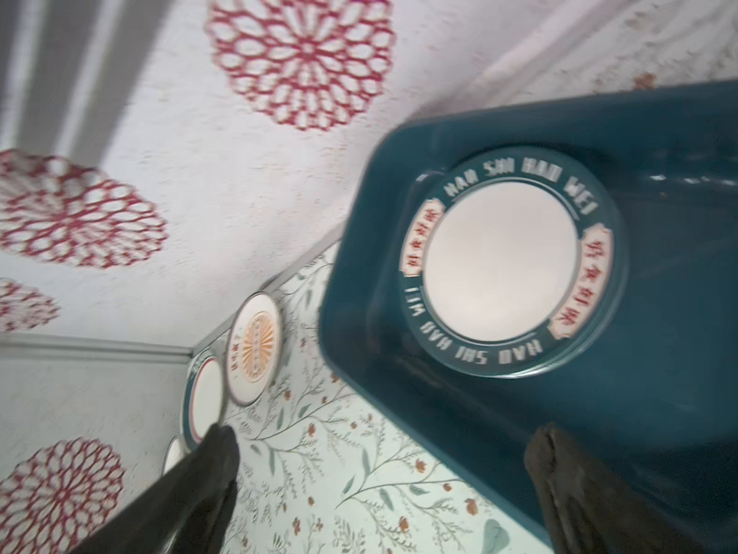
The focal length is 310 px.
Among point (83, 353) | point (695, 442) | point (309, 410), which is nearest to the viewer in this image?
point (695, 442)

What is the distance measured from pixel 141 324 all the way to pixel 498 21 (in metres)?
0.79

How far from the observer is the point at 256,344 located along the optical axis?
0.56 meters

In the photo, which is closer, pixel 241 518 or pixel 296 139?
pixel 296 139

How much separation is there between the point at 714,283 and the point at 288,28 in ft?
1.25

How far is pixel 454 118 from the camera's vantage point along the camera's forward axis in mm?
267

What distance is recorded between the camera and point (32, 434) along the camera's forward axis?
0.61 m

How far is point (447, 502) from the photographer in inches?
10.83

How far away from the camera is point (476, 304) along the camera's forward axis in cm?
25.4

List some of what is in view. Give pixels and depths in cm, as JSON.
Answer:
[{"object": "teal plastic bin", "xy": [717, 287], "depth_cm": 17.8}]

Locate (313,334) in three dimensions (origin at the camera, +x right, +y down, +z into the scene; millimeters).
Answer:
(-79, 78, 463)

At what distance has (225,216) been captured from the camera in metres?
0.47

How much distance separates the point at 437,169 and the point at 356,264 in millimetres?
135

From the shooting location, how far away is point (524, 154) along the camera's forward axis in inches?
9.69

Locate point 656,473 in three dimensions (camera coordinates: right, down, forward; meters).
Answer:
(0.181, 0.116, 0.183)

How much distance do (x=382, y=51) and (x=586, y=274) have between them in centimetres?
27.7

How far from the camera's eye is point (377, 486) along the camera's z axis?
33.0cm

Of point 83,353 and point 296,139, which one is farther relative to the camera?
point 83,353
